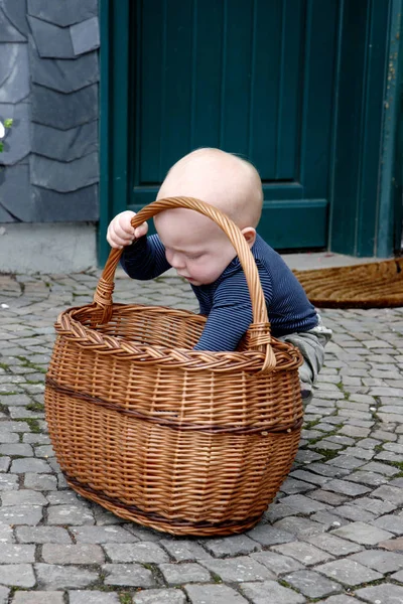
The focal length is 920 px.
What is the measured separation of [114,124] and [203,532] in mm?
3513

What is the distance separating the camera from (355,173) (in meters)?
6.18

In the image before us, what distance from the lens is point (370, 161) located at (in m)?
6.08

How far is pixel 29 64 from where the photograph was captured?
525 centimetres

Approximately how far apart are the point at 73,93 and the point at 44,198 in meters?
0.64

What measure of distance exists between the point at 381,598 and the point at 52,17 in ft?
13.2

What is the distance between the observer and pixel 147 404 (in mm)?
2377

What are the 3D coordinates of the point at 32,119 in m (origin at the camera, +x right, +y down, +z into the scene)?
(-0.97, -1.06, 5.32)

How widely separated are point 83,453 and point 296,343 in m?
0.83

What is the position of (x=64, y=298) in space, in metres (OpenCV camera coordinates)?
(-0.75, -0.02, 5.05)

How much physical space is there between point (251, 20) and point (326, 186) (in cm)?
122

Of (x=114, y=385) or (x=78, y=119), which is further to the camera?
(x=78, y=119)

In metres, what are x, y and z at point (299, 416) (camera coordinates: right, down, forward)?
(0.28, 0.32, 2.59)

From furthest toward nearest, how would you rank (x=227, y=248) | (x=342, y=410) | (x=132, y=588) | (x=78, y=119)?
1. (x=78, y=119)
2. (x=342, y=410)
3. (x=227, y=248)
4. (x=132, y=588)

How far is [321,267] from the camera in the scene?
5895 mm

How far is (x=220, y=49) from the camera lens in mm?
5887

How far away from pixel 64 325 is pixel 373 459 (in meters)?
1.17

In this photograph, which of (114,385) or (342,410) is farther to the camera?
(342,410)

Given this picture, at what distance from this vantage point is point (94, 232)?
5645 millimetres

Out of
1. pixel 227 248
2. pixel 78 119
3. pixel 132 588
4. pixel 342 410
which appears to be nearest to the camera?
pixel 132 588

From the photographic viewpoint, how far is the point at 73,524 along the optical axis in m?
2.51

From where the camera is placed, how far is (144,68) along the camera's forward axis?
5.70 meters

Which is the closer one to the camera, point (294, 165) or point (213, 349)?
point (213, 349)
